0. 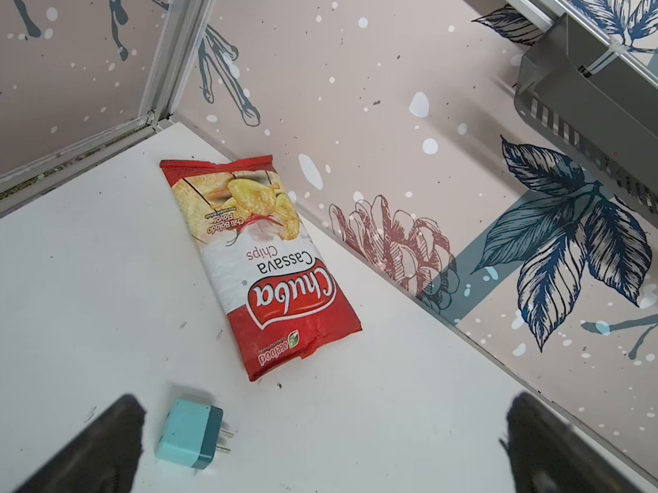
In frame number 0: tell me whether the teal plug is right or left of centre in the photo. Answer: left
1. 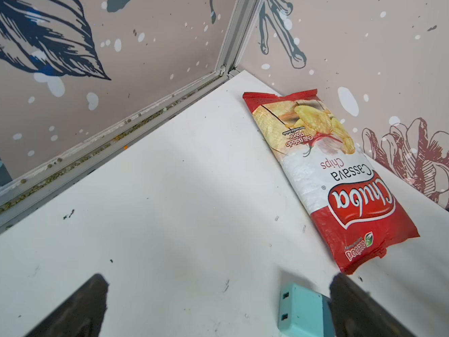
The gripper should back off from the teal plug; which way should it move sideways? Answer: left
